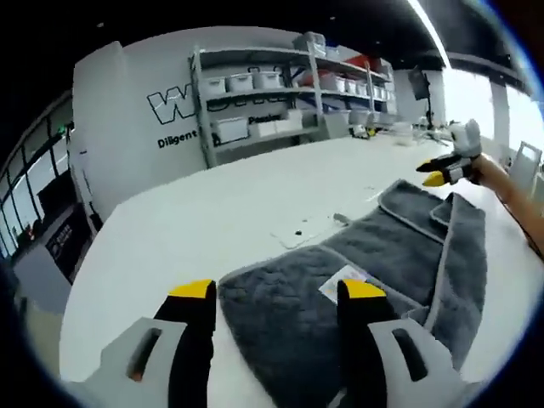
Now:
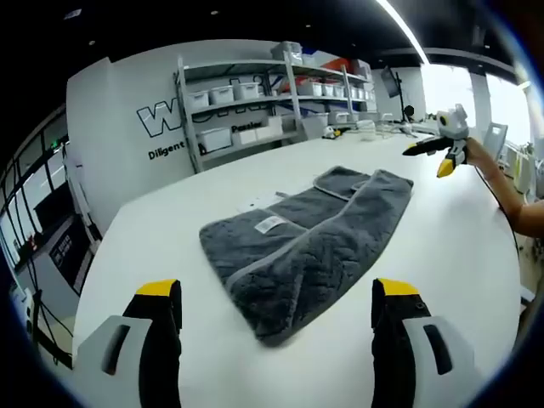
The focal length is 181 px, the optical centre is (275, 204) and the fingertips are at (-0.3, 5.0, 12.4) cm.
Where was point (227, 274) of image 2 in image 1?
[286, 393]
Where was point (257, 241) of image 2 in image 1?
[330, 323]
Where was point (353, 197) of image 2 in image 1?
[447, 239]
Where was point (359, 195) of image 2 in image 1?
[454, 235]
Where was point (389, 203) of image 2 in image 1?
[482, 250]
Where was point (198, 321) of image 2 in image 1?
out of view
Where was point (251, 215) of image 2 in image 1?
[307, 259]
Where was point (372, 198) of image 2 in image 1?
[467, 242]
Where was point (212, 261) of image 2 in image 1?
[252, 361]
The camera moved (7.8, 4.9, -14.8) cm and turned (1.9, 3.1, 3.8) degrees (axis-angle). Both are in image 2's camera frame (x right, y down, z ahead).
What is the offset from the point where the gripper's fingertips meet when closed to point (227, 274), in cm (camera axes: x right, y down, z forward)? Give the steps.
In image 1: (286, 393)
Lens distortion: too large to triangulate
Depth by eye ≈ 22.0 cm
Right of the camera ≈ -6.4 cm
Down from the camera ≈ 9.2 cm
From the fingertips = (right, down, depth) − fingertips = (-6.4, 9.2, 22.0) − (-0.3, 5.0, 12.4) = (-6.1, 4.2, 9.6) cm
Is that point where the fingertips would close? no
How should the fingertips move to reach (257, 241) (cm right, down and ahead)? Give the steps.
In image 1: (330, 323)
Lens distortion: too large to triangulate
Depth by eye ≈ 27.7 cm
Right of the camera ≈ -2.9 cm
Down from the camera ≈ 5.9 cm
From the fingertips = (right, down, depth) − fingertips = (-2.9, 5.9, 27.7) − (-0.3, 5.0, 12.4) = (-2.6, 0.9, 15.3) cm
Is that point where the fingertips would close? no
